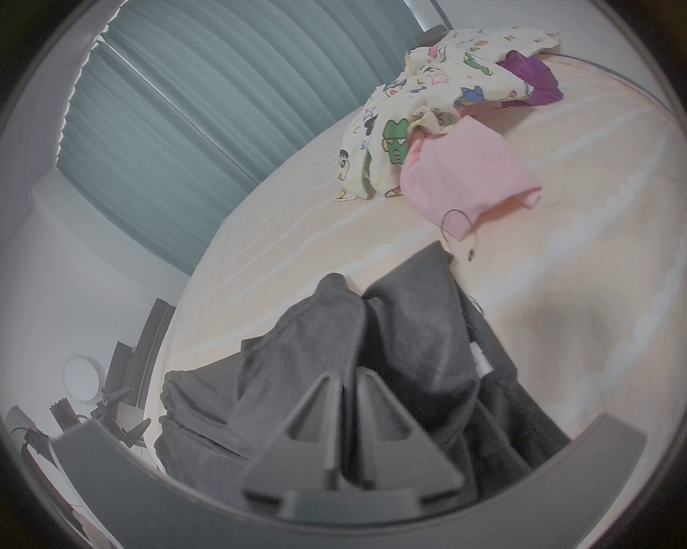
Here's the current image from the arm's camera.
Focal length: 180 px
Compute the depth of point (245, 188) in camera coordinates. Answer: ~135.9 centimetres.
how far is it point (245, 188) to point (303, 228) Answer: ~147.6 centimetres.
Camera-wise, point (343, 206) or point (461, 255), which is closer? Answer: Point (461, 255).
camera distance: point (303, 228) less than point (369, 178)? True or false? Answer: False.
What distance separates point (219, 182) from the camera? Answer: ~127.9 centimetres.
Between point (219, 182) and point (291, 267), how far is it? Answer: ~161.5 centimetres.
